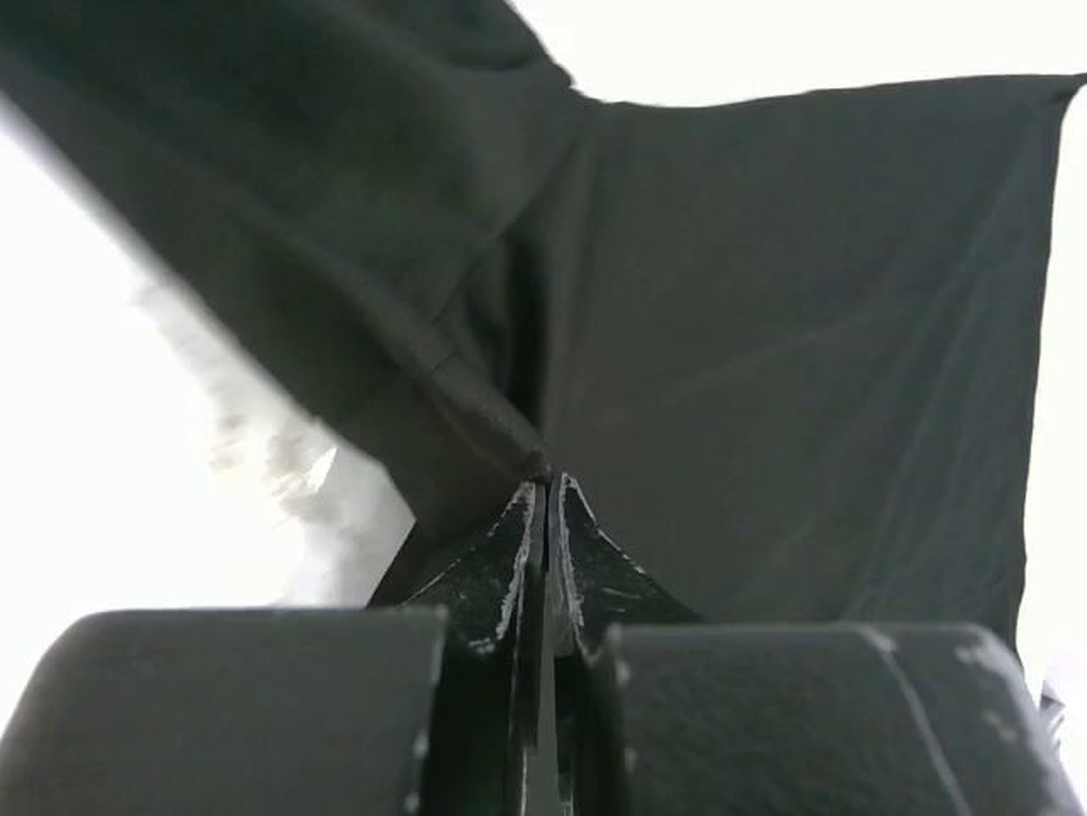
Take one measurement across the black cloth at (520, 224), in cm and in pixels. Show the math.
True size ≈ 14.0 cm
Edges: (481, 522), (543, 52)
Size in the image = √((543 − 481)² + (522 − 52)²) = 474 px
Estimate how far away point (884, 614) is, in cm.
38.4
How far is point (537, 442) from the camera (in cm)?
20.8
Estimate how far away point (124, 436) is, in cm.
14.8
